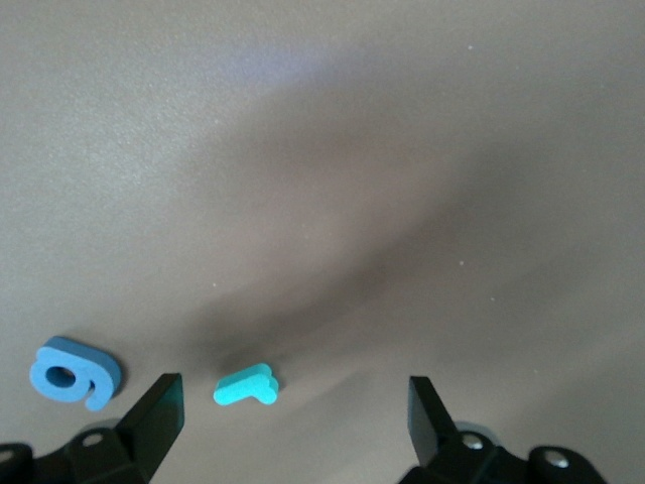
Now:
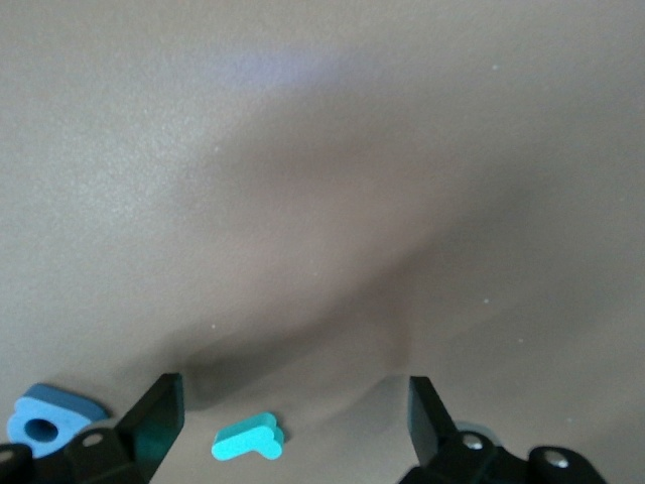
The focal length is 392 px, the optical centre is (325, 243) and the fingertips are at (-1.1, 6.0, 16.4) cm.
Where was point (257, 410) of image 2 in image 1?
[253, 361]
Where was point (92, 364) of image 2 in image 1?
[104, 319]
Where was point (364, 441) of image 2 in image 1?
[352, 390]
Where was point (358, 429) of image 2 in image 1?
[346, 379]
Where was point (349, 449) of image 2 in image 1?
[338, 398]
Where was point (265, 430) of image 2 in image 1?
[261, 378]
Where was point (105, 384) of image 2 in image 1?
[116, 337]
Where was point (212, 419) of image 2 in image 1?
[213, 370]
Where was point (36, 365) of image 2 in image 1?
[54, 319]
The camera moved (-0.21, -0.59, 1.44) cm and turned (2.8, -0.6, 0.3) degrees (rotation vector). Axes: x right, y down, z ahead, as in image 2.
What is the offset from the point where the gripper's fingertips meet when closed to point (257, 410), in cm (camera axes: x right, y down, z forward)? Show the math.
Match in image 1: (253, 361)
Lens distortion: small
Without the rotation = (253, 361) rotated by (-2.8, 0.6, -0.3) degrees = (257, 382)
Disparity in y = 382 - 410 = -28 px
Pixels from centre = 382 - 243 = 139 px
Depth = (focal length × move down - pixels from centre × move ahead) / disparity = (392 × (-0.59) - 139 × 1.44) / (-28) = (-231.28 - 200.16) / (-28) = -431.44 / (-28) = 15.4 cm
Right of the camera = (x - centre x) × depth / focal length = (257 - 325) × 15.4 / 392 = -2.7 cm
Down from the camera = (y - centre y) × depth / focal length = (410 - 243) × 15.4 / 392 = 6.6 cm
Offset = (right, down, depth) - fingertips = (-2.7, 6.6, 15.4) - (-1.1, 6.0, 16.4) = (-1.6, 0.6, -1.0) cm
Would the fingertips close on that exact spot? yes
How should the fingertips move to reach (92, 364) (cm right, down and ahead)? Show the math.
Match in image 1: (104, 319)
Lens distortion: small
Without the rotation = (104, 319) rotated by (-2.8, 0.6, -0.3) degrees = (107, 340)
Disparity in y = 340 - 364 = -24 px
Pixels from centre = 340 - 243 = 97 px
Depth = (focal length × move down - pixels from centre × move ahead) / disparity = (392 × (-0.59) - 97 × 1.44) / (-24) = (-231.28 - 139.68) / (-24) = -370.96 / (-24) = 15.5 cm
Right of the camera = (x - centre x) × depth / focal length = (92 - 325) × 15.5 / 392 = -9.2 cm
Down from the camera = (y - centre y) × depth / focal length = (364 - 243) × 15.5 / 392 = 4.8 cm
Offset = (right, down, depth) - fingertips = (-9.2, 4.8, 15.5) - (-1.1, 6.0, 16.4) = (-8.1, -1.2, -0.9) cm
Would the fingertips close on that exact spot? no
